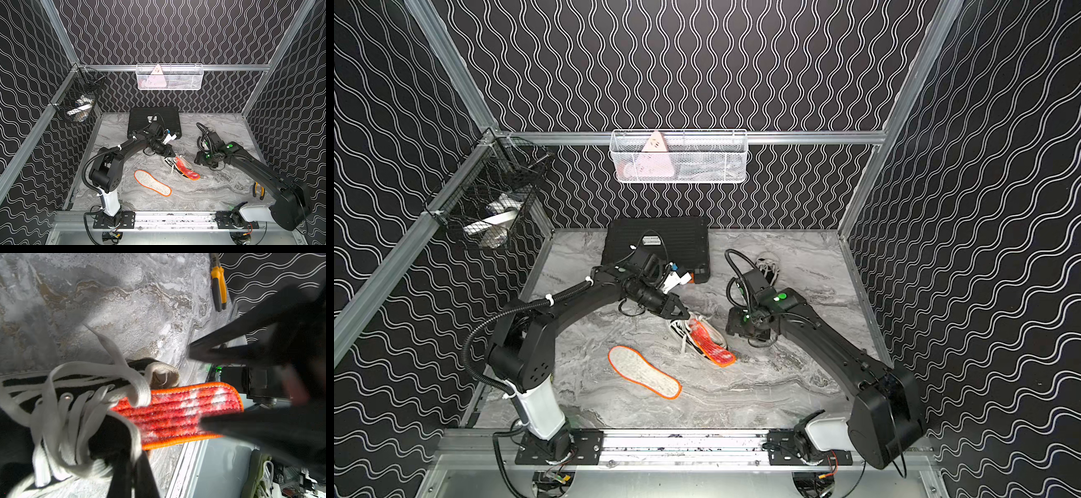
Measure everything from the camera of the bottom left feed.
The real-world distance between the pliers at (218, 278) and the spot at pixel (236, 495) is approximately 60.0 centimetres.
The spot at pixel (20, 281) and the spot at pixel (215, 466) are 52.1 centimetres apart.
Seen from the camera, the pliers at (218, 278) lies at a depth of 46.0 centimetres.
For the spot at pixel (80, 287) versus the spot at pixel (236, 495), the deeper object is the spot at pixel (236, 495).
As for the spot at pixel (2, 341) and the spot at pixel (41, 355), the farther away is the spot at pixel (41, 355).
